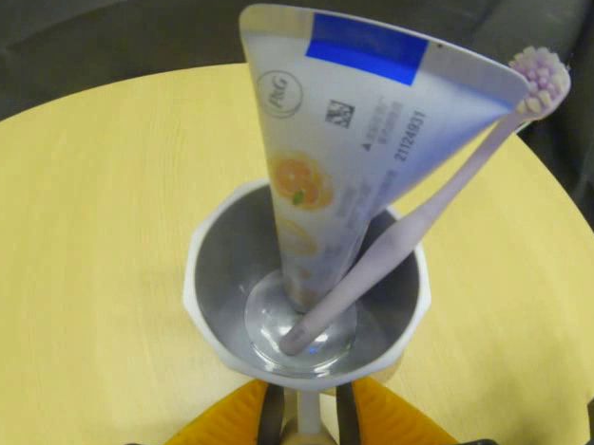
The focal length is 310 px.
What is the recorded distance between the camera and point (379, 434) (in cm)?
7.3

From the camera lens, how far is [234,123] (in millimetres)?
352

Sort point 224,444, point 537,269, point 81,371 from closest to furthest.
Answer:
point 224,444 < point 81,371 < point 537,269

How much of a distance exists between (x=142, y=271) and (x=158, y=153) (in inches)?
6.21

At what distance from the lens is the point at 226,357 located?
0.08 m

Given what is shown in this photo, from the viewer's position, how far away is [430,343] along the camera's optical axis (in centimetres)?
22.1

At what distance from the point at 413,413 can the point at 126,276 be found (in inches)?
9.62

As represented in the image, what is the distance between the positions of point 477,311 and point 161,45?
0.65 meters

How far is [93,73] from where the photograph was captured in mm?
440

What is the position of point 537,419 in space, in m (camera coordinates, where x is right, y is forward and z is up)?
(0.252, 0.172, -0.226)

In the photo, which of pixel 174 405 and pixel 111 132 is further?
pixel 111 132

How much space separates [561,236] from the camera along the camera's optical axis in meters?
0.32

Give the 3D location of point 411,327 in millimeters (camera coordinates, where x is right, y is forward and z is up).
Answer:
(37, 87, -38)

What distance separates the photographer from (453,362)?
0.21m

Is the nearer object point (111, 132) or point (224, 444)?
point (224, 444)

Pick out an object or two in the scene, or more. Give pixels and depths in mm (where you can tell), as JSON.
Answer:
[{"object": "upright toothpaste tube", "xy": [348, 149]}, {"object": "pale wooden desktop", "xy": [63, 281], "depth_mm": 216}, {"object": "white faceted cup", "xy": [205, 281], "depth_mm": 101}]

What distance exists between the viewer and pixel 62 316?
0.20m

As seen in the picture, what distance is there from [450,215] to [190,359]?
0.30m
